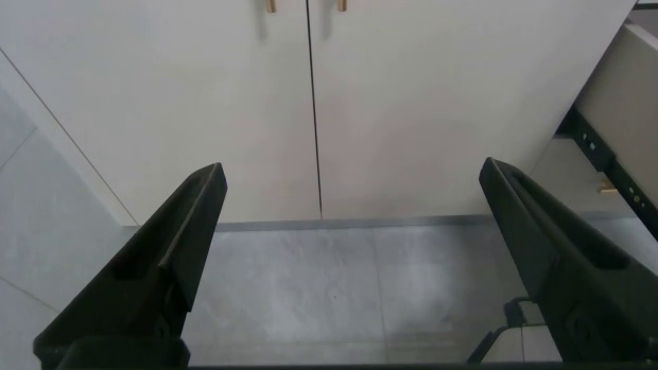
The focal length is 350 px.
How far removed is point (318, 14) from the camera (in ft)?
1.386

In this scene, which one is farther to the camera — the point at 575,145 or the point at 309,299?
the point at 309,299

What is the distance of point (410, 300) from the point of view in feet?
2.496

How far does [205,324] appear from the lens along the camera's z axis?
72.2cm

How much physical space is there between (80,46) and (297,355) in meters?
0.633

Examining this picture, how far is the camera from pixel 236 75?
0.482m

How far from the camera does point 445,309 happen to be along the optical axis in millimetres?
747

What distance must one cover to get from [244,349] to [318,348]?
15.0cm

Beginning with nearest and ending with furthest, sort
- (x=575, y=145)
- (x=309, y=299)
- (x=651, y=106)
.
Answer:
(x=651, y=106) < (x=575, y=145) < (x=309, y=299)

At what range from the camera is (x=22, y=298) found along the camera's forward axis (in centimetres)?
50.2

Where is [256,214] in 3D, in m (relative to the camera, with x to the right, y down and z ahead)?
(-0.156, 0.063, 0.736)

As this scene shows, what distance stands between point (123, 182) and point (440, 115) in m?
0.581

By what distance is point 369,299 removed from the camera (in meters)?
0.764

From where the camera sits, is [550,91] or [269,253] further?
[269,253]

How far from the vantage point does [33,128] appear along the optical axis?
1.732 feet

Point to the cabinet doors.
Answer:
(308, 99)

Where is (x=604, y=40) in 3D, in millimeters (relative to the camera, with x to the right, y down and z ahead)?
(376, -197, 467)

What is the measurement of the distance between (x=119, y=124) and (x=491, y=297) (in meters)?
0.805
